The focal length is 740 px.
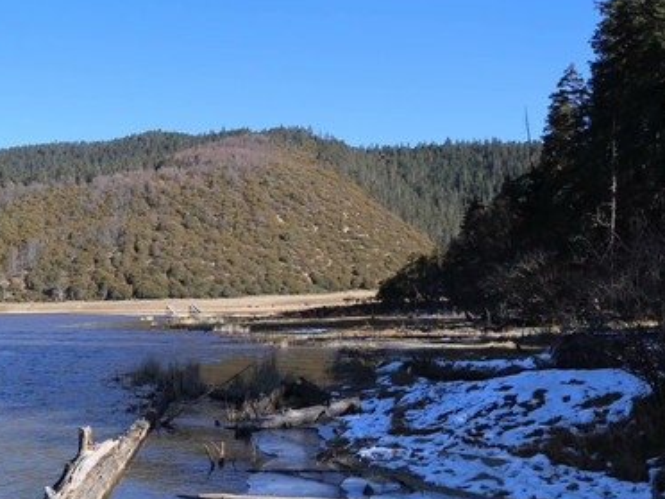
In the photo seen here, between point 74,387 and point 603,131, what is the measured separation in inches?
830

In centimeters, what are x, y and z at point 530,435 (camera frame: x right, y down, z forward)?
(319, 301, 1180)

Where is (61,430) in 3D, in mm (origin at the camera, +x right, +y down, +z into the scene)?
(-5975, 3996, 16144)

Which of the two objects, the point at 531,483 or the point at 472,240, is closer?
the point at 531,483

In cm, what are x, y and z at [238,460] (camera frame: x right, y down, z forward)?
(-170, 384, 1327)

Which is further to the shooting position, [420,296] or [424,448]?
[420,296]

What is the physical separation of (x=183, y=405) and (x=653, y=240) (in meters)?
12.4

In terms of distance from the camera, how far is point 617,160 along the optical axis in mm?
20273

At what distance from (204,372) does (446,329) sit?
17.4m

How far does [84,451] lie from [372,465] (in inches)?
179

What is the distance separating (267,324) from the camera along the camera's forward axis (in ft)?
182

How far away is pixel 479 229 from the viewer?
48.8m

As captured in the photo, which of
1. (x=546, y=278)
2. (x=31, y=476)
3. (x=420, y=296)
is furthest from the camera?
(x=420, y=296)

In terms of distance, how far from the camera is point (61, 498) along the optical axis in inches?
330

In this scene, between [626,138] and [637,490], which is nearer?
[637,490]

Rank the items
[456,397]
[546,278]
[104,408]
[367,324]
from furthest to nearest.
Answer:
[367,324] > [546,278] > [104,408] > [456,397]

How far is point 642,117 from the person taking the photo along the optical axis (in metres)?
18.4

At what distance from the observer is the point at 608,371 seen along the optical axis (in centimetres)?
1348

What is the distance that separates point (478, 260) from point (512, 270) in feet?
33.0

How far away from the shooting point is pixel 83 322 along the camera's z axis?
65.9m

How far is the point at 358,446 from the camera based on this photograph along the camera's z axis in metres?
13.5

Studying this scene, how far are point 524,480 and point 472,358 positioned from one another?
584 inches

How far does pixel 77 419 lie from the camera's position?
17656mm
